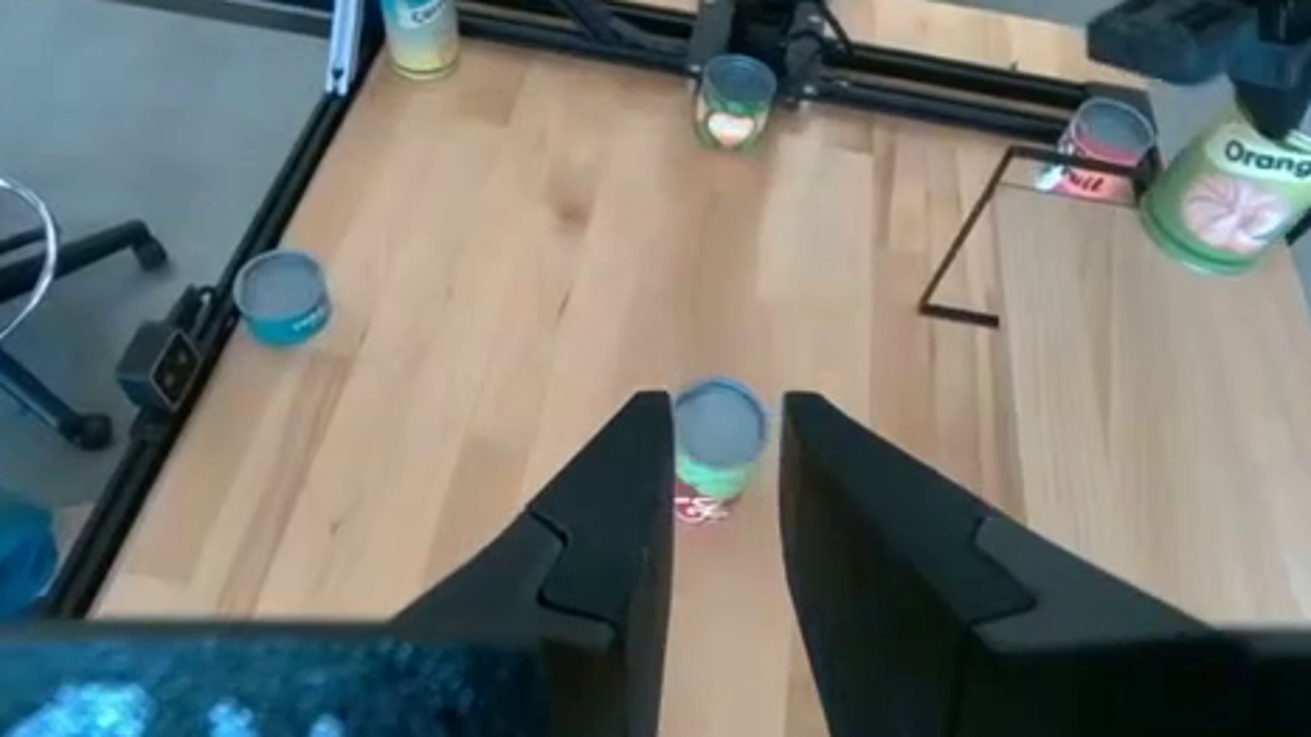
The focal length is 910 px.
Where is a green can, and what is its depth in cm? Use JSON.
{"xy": [1244, 181], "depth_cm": 49.0}
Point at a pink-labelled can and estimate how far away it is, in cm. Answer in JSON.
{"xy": [1112, 136], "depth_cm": 77.1}
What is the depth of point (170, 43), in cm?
205.4
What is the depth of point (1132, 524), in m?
0.470
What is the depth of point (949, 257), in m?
0.711
